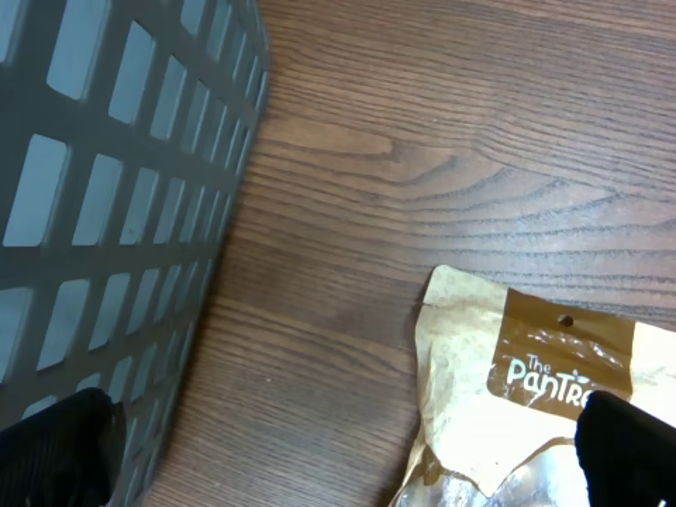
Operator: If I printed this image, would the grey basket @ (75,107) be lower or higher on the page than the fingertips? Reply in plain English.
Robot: In the image, the grey basket @ (75,107) appears higher than the fingertips.
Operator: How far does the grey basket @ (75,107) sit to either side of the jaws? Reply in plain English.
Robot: Approximately 6.5 centimeters to the left.
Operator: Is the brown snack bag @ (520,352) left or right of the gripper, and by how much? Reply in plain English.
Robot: 9.8 centimeters to the right, more or less.
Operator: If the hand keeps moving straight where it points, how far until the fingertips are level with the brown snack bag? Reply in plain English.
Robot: It's 12.4 centimeters.
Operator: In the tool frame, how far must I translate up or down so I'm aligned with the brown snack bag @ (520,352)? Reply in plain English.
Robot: Shift 8.1 centimeters down.
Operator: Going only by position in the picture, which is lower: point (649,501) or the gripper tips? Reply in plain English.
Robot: In the picture, point (649,501) appears lower than the gripper tips.
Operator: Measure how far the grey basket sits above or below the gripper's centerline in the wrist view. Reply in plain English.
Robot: 5.5 centimeters up in the tool frame.
